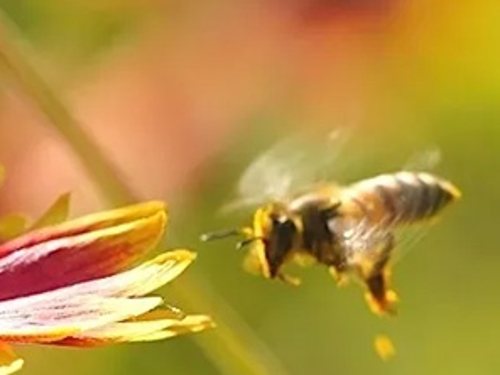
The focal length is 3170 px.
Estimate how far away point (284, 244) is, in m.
0.175
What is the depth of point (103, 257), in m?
0.156
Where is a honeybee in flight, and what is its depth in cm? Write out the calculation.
Pixel: (333, 220)
Opposite edges: (208, 233), (458, 200)
Apparent span = sqrt((458 - 208)^2 + (233 - 200)^2) = 252 px
Actual span ≈ 1.4 cm
Depth = focal length * actual span / apparent span = 3170 * 1.4 / 252 = 17.6 cm
